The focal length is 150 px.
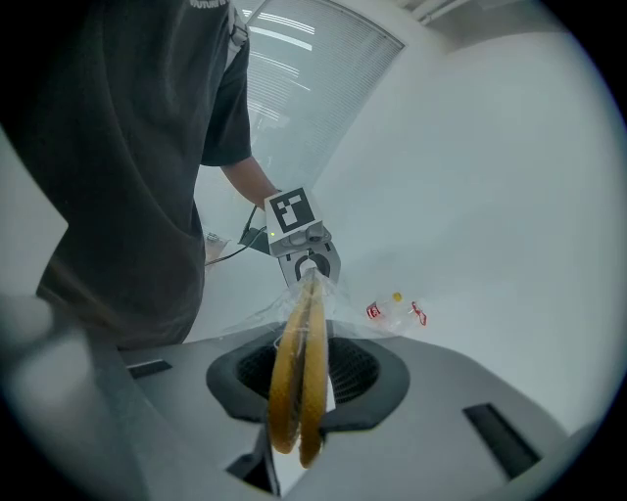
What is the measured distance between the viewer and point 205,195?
1148 millimetres

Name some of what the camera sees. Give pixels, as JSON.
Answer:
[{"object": "footwear", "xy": [298, 371]}, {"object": "bag", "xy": [250, 315]}]

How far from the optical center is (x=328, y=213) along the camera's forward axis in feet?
3.702

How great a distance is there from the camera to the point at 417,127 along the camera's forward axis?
1.672 ft

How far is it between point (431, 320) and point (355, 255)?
463 mm

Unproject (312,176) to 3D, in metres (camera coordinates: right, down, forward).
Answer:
(-0.001, -0.600, 1.167)

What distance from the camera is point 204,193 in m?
1.138

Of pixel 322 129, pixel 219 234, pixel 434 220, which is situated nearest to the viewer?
pixel 434 220

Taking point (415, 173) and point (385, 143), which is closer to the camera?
point (415, 173)

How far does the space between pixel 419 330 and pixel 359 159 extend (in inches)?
40.94

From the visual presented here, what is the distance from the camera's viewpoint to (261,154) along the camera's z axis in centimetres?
105.4

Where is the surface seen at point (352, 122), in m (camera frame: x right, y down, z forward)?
(0.302, -0.950, 0.901)

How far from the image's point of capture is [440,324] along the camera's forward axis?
288 millimetres

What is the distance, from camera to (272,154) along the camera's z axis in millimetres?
1057

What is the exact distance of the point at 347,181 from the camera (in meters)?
1.008

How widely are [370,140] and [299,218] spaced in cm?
103.0

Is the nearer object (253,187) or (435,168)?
(253,187)
